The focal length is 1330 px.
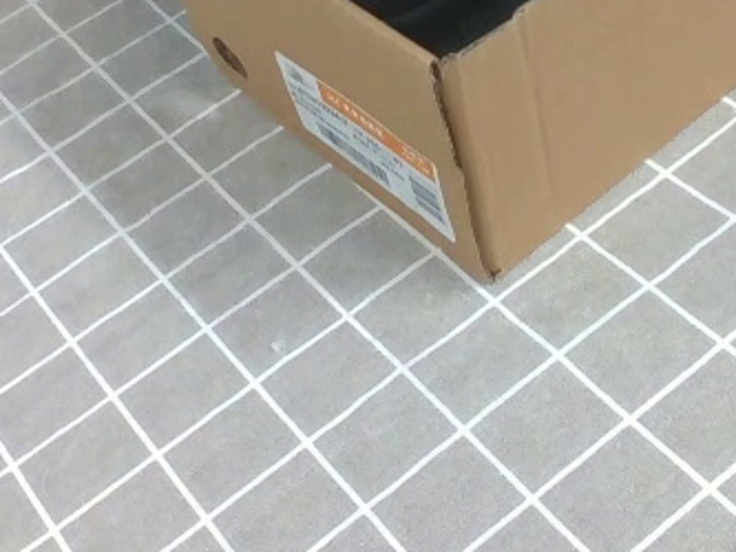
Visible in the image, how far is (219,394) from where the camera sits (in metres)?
0.55

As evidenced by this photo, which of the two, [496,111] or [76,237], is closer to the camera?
[496,111]

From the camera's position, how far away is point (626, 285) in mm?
537

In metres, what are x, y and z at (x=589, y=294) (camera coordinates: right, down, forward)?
(0.089, 0.007, 0.539)

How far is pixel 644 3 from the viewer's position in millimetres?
497

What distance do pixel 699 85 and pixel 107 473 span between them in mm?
289

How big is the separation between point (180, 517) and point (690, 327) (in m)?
0.21

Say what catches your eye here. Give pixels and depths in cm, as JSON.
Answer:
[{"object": "box", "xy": [681, 3], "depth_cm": 51.2}, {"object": "orange-and-white label", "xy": [354, 124], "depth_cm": 55.8}]

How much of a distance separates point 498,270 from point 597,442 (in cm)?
8.6

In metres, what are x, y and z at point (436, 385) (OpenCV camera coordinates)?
(0.027, 0.043, 0.528)

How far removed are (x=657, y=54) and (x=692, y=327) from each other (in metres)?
0.11

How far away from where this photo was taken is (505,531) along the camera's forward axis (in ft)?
1.58

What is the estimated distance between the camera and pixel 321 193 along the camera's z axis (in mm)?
606

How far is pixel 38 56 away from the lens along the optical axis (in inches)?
28.17

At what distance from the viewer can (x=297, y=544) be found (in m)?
0.50

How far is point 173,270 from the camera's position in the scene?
0.60m

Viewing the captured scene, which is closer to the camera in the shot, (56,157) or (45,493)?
(45,493)
